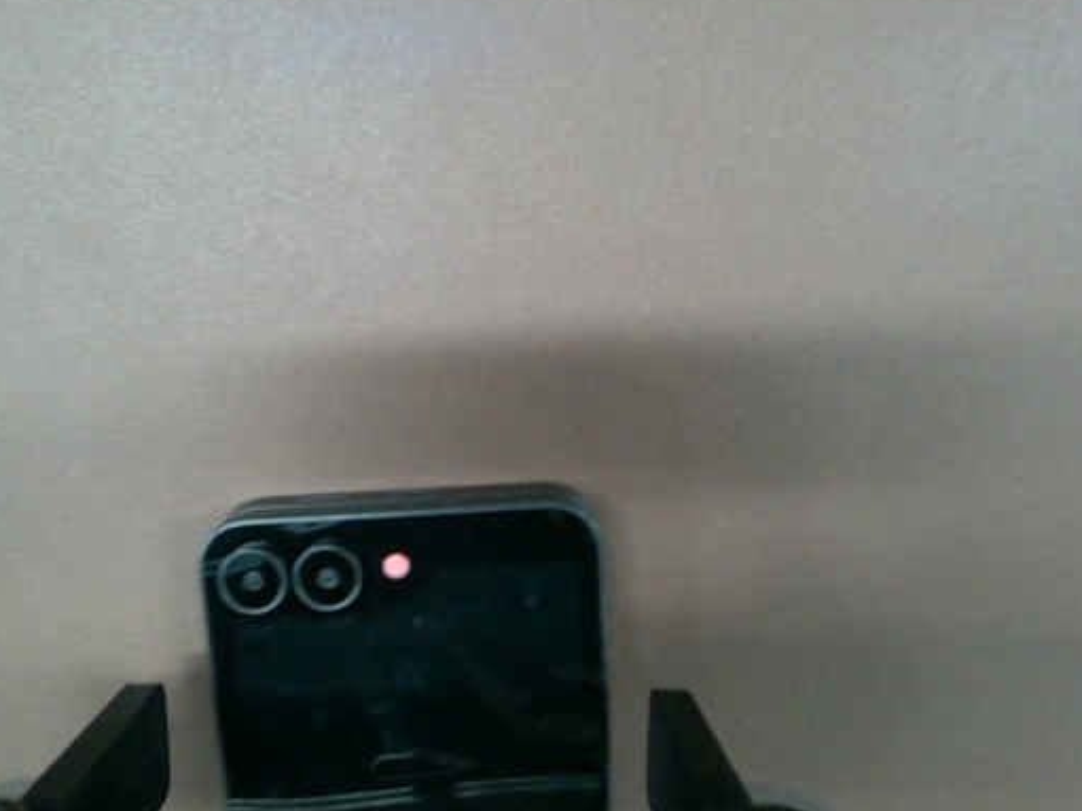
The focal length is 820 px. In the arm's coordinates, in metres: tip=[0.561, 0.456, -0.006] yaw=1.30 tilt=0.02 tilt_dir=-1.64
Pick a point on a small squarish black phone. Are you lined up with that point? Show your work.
Small squarish black phone: at (405, 716)
Spot straight below the gripper: (414, 710)
Offset right in the image: about 0.000 m
Offset up in the image: about 0.008 m
Image right, in the arm's axes = (cos(yaw), sin(yaw)) = (cos(1.30), sin(1.30)) = (0.267, 0.964)
Image up, in the arm's axes = (-sin(yaw), cos(yaw)) = (-0.964, 0.267)
Move = offset right * image right + offset up * image up = 0.000 * (0.267, 0.964) + 0.008 * (-0.964, 0.267) = (-0.008, 0.002) m
Goal = tip + move = (0.561, 0.456) + (-0.008, 0.002) = (0.553, 0.458) m
Distance to move = sqrt((-0.008)^2 + 0.002^2) = 0.008 m
Lined up (within 0.02 m)? 0.008 < 0.02, so yes
